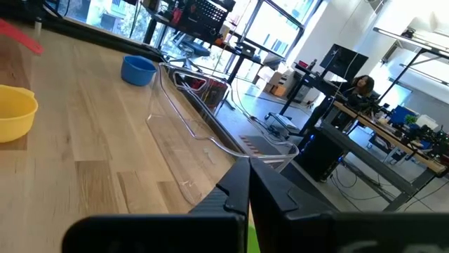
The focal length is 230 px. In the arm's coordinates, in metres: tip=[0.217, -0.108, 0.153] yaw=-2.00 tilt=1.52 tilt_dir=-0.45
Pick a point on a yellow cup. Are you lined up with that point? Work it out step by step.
Yellow cup: pixel (17, 101)
Where the gripper would land, going straight down: below the image
Gap right in the image ~ -0.227 m
Gap up in the image ~ 0.168 m
Image right, in the arm's axes = (cos(yaw), sin(yaw)) = (cos(-2.00), sin(-2.00)) = (-0.416, -0.909)
Image up, in the arm's axes = (-sin(yaw), cos(yaw)) = (0.909, -0.416)
Move = gap right * image right + gap up * image up = -0.227 * (-0.416, -0.909) + 0.168 * (0.909, -0.416) = (0.247, 0.136) m
Goal = tip + move = (0.217, -0.108) + (0.247, 0.136) = (0.464, 0.028) m
Distance to move = sqrt(0.247**2 + 0.136**2) = 0.282 m
Lined up (within 0.02 m)? 0.282 >= 0.02, so no
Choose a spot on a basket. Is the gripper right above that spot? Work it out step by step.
Basket: pixel (187, 123)
Where the gripper would land, going straight down: below the image
Gap right in the image ~ -0.030 m
Gap up in the image ~ 0.368 m
Image right, in the arm's axes = (cos(yaw), sin(yaw)) = (cos(-2.00), sin(-2.00)) = (-0.416, -0.909)
Image up, in the arm's axes = (-sin(yaw), cos(yaw)) = (0.909, -0.416)
Move = gap right * image right + gap up * image up = -0.030 * (-0.416, -0.909) + 0.368 * (0.909, -0.416) = (0.347, -0.126) m
Goal = tip + move = (0.217, -0.108) + (0.347, -0.126) = (0.564, -0.234) m
Distance to move = sqrt(0.347**2 + (-0.126)**2) = 0.369 m
Lined up (within 0.02 m)? 0.369 >= 0.02, so no
